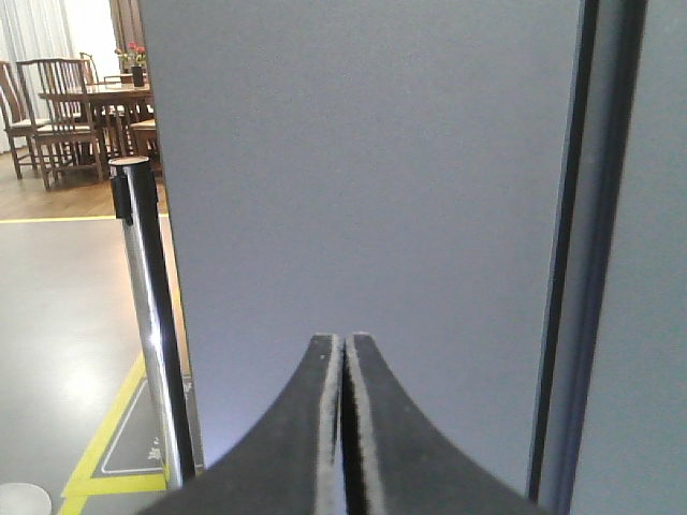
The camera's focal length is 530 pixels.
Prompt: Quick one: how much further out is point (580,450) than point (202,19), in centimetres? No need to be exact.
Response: Roughly 12 cm.

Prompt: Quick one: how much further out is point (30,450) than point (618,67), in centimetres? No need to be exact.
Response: Roughly 118 cm.

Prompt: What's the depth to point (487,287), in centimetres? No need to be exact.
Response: Roughly 56 cm.

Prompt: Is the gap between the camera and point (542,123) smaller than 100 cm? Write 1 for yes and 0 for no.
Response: 1

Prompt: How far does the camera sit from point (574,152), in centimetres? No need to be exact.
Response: Roughly 50 cm.

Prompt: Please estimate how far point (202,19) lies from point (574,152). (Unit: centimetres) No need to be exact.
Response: Roughly 35 cm.

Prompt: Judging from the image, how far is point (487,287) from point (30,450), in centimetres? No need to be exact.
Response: Roughly 165 cm.

